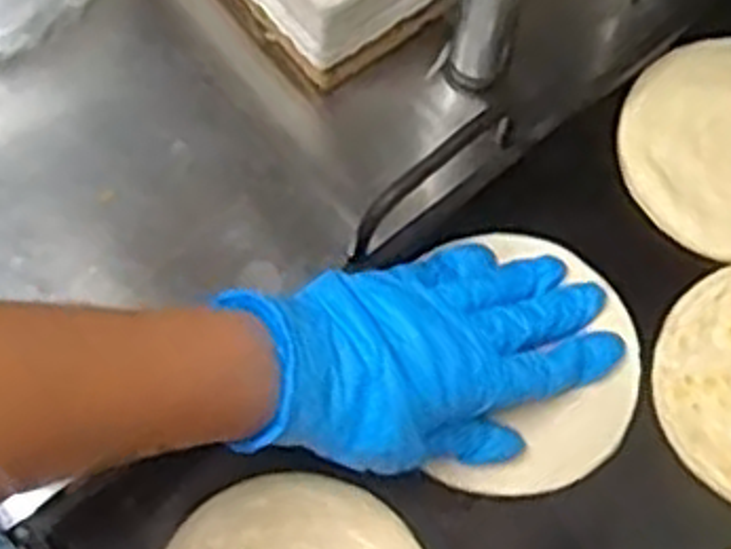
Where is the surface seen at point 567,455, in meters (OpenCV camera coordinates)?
(0.093, 0.083, 0.551)

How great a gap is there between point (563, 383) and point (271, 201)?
17.5 centimetres

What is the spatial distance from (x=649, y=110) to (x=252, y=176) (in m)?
0.203

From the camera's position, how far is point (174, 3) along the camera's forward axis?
0.657 m

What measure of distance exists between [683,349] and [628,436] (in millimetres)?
51

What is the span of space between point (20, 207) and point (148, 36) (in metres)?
0.117

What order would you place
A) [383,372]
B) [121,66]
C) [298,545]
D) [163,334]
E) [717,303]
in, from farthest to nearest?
[121,66], [717,303], [298,545], [383,372], [163,334]

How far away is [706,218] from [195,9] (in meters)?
0.289

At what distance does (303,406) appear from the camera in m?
0.453

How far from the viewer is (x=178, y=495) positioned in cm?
54.2

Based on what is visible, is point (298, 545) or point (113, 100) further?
point (113, 100)

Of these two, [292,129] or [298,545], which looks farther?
[292,129]

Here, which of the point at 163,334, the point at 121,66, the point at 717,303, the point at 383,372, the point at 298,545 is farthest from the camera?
the point at 121,66

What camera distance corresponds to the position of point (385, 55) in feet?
2.106

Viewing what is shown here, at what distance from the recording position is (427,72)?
2.110ft

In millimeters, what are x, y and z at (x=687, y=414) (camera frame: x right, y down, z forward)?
(150, 66, 559)

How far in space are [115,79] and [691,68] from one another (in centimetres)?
30.0

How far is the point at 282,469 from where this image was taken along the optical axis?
0.544 meters

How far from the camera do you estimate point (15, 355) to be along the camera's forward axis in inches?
14.84

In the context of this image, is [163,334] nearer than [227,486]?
Yes

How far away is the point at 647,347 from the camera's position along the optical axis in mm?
572

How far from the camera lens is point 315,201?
2.025 ft

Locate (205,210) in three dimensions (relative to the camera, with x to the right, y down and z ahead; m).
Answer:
(-0.081, -0.032, 0.611)
